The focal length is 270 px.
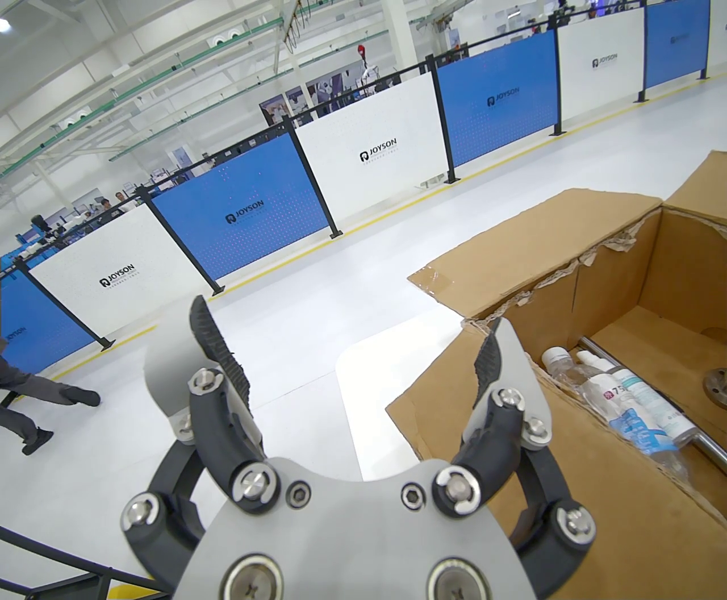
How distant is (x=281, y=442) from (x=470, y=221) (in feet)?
6.580

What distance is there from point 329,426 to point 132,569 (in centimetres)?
102.9

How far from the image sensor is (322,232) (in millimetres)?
2917

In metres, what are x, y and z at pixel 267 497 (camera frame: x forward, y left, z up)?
(0.077, 0.025, -0.056)

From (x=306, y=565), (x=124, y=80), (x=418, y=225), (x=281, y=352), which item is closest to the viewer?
(x=306, y=565)

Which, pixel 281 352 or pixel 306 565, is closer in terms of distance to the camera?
pixel 306 565

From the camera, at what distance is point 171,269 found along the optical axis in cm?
271.3

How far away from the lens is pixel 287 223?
8.994 ft

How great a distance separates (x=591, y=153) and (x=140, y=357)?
452.7 cm

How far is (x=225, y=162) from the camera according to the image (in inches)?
93.56

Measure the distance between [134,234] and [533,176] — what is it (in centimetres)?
372.2

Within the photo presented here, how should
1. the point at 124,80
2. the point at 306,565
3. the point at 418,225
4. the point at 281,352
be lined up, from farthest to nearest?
the point at 124,80 > the point at 418,225 > the point at 281,352 > the point at 306,565

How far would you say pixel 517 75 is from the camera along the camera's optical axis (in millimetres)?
2554

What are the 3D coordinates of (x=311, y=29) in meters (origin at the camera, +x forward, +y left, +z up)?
(6.941, 1.146, 7.519)

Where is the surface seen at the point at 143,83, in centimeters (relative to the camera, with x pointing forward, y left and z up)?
(638.9, 536.5, 566.6)

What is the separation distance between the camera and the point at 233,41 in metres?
6.365

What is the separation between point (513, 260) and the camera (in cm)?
33.8

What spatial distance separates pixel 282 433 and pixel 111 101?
31.686 ft

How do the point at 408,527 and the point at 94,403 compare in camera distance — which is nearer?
the point at 408,527

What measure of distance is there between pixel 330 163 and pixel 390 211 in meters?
0.768

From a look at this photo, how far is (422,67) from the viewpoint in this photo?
249.8 cm

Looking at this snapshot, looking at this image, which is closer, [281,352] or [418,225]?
[281,352]

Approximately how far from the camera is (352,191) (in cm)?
273.5
